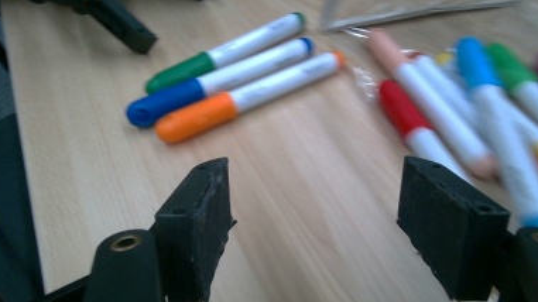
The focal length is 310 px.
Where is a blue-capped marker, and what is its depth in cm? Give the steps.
Location: (223, 79)
Edge pixels: (129, 119), (311, 40)
Span in the image = sqrt((311 - 129)^2 + (119 - 40)^2) = 198 px
Actual span: about 13.4 cm
Depth = focal length * actual span / span in the image = 310 * 13.4 / 198 = 21.0 cm
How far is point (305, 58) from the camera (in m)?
0.230
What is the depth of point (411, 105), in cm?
18.7
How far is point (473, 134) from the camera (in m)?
0.176
